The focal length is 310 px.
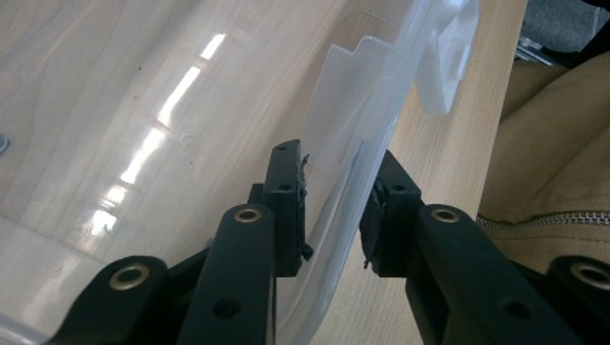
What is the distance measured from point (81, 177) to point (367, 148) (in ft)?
0.490

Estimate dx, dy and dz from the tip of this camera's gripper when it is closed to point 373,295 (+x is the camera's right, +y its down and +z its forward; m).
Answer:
(0.031, 0.069, 0.057)

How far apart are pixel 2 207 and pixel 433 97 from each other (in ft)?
0.670

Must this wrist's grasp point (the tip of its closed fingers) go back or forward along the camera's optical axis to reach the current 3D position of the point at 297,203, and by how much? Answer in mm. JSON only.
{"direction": "back", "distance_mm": 26}

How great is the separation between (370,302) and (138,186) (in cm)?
13.4

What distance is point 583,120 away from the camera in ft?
0.712

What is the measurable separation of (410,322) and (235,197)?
114mm

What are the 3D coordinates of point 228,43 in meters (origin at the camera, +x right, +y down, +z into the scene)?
(-0.048, -0.080, 0.192)

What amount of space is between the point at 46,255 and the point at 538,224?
0.828ft

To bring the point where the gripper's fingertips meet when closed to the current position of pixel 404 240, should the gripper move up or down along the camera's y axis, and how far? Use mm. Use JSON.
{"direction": "down", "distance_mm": 23}

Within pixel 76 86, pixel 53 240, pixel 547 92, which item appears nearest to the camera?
pixel 53 240

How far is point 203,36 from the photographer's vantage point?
0.626 ft

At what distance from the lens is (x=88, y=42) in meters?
0.177

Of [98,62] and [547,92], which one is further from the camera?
[547,92]

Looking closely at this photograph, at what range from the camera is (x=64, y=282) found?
14.2cm

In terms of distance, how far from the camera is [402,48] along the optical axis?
3.35 inches

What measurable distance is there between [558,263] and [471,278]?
0.074 feet

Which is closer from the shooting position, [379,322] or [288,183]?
[288,183]

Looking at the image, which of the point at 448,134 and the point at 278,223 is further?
the point at 448,134

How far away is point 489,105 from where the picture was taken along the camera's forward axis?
0.216 meters

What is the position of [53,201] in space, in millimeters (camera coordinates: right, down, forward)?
(-122, 14, 151)

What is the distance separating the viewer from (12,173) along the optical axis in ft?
0.496

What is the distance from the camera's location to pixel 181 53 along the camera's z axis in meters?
0.185

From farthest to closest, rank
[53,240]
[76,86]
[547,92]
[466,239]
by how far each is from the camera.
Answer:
1. [547,92]
2. [76,86]
3. [53,240]
4. [466,239]

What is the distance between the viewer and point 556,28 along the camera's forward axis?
3.902ft

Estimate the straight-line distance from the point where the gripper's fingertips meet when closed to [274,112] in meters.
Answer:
0.086

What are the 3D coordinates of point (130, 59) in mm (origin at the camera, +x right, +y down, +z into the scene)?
(-101, -65, 178)
